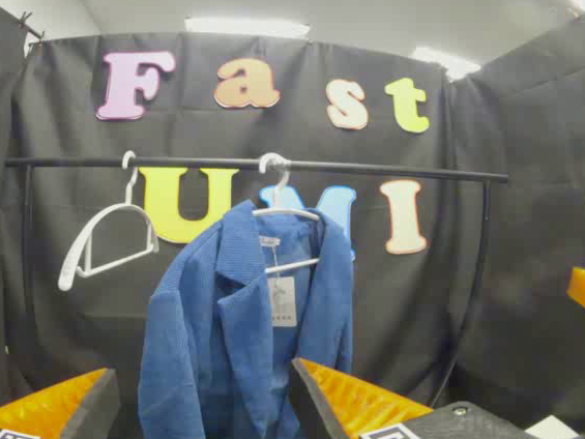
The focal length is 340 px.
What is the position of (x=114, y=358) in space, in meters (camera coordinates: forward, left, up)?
(0.886, 0.546, -0.541)

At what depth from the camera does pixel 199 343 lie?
15.74 inches

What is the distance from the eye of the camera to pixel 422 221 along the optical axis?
1086mm

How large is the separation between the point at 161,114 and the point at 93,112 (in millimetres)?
260

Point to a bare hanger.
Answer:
(103, 238)

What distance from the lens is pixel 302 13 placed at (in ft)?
7.166

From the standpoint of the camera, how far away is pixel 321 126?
3.528 feet

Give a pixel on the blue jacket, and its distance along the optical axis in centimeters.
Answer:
[232, 342], 41.3 centimeters

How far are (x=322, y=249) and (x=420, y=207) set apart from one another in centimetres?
65.9

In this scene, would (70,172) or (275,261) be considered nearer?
(275,261)

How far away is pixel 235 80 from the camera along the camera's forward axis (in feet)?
3.531

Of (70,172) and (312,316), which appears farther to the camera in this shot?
(70,172)

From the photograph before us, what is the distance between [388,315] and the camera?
1.037 meters

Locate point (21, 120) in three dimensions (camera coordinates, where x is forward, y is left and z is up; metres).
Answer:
(0.847, 0.959, 0.411)

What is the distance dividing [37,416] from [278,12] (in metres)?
2.885

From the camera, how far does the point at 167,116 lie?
1.042 meters

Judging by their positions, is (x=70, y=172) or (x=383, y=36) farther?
(x=383, y=36)

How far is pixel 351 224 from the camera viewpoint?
41.18 inches

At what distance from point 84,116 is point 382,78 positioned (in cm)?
112.4

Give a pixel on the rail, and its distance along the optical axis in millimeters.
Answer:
(253, 164), 522 millimeters
